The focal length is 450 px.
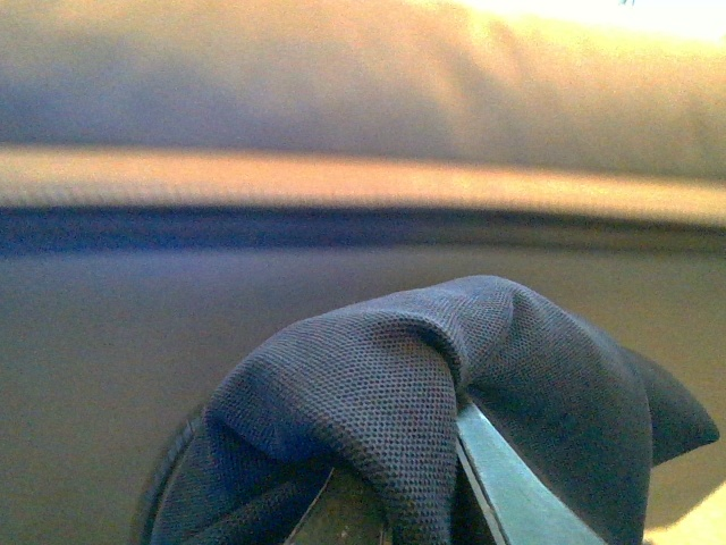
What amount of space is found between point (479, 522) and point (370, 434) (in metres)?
0.020

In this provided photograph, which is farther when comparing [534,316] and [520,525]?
[534,316]

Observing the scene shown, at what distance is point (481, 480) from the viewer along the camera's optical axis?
64mm

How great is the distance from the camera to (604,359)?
11.5 centimetres

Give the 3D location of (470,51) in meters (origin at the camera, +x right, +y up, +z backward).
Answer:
(0.058, 0.122, -0.243)

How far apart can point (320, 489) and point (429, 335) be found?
0.029 meters

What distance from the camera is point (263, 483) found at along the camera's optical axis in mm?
81

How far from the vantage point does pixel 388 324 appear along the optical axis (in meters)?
0.074

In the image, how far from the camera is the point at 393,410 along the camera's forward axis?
65 mm

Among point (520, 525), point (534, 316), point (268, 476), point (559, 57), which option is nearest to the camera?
point (520, 525)

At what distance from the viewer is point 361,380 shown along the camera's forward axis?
67 millimetres

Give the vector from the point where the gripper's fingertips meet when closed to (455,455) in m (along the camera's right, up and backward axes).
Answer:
(0.006, -0.004, 0.033)

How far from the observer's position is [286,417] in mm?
69

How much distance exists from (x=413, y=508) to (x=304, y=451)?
19mm

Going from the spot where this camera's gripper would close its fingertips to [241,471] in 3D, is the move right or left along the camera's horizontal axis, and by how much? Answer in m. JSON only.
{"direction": "left", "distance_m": 0.030}

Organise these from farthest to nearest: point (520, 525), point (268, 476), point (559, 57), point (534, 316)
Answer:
point (559, 57) → point (534, 316) → point (268, 476) → point (520, 525)

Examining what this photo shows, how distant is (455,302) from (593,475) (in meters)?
0.066

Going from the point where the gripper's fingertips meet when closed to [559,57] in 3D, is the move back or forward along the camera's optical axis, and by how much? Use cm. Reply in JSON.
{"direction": "forward", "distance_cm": 15.4}

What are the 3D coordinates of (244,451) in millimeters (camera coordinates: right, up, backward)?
(-22, -31, -82)

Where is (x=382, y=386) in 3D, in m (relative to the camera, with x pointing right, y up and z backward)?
(0.003, -0.016, -0.067)

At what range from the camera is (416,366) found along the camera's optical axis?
7.0 centimetres

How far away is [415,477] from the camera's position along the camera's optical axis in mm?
61

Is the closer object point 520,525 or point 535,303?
point 520,525

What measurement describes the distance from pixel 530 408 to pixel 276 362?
0.204 ft

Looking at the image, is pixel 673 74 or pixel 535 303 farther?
pixel 673 74

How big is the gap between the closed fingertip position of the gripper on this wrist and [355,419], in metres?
0.038

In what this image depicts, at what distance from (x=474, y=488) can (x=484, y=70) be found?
0.764ft
